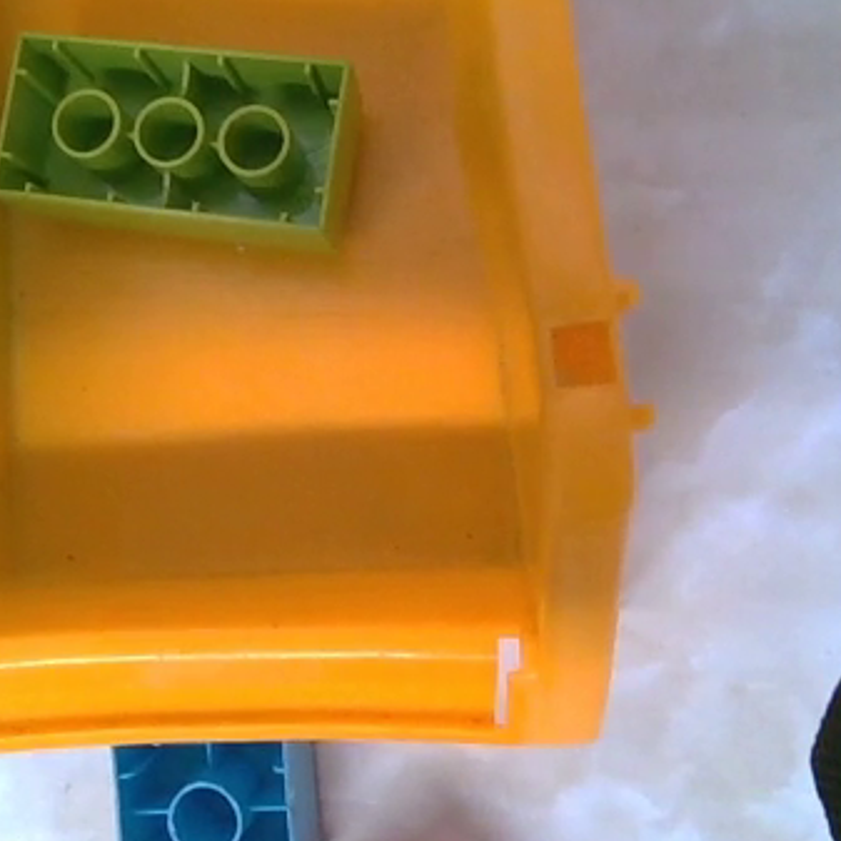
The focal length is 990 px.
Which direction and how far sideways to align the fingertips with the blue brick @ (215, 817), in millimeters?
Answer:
Left: 22 millimeters
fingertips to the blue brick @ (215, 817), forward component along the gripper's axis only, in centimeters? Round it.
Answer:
5 centimeters
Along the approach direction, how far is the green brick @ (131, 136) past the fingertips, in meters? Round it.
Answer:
0.11 meters
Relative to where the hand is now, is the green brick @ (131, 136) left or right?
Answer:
Left
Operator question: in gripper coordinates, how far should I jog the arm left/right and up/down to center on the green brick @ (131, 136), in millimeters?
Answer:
Left: 39 millimeters, up: 30 millimeters
